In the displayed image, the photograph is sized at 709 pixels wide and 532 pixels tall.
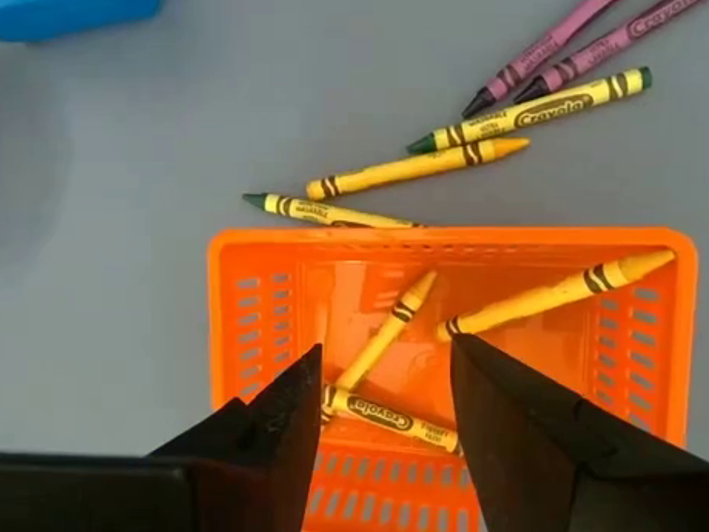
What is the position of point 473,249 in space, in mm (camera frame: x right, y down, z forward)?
(39, -6, 168)

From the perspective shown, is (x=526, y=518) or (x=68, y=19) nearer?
(x=526, y=518)

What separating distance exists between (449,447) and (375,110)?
0.483ft

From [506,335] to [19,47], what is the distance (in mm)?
283

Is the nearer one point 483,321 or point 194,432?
point 194,432

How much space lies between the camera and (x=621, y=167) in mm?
198

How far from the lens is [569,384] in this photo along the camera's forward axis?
0.207 m

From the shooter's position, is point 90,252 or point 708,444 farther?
point 90,252

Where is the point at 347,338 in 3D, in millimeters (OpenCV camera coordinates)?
(-4, 33, 224)

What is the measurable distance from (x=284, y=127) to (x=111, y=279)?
12.1 centimetres

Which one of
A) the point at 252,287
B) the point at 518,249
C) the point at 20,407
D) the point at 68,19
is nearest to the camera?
the point at 518,249

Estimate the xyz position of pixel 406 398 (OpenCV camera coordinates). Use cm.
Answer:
(2.2, 5.9, 22.1)

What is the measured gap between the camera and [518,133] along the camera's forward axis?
20.4 centimetres

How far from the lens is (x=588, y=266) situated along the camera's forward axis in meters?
0.190

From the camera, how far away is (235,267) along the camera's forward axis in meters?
0.184

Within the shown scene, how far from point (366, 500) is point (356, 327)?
0.070 meters

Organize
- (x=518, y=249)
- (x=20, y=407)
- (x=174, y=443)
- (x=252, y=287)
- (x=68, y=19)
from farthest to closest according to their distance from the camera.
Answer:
1. (x=20, y=407)
2. (x=68, y=19)
3. (x=252, y=287)
4. (x=518, y=249)
5. (x=174, y=443)

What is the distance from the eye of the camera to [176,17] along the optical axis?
0.232 meters

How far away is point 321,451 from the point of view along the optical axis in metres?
0.225

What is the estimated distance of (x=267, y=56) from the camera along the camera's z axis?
0.736 ft

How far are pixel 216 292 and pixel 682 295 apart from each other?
14.6 centimetres

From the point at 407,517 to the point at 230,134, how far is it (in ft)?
0.590

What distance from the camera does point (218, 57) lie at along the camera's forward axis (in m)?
0.229
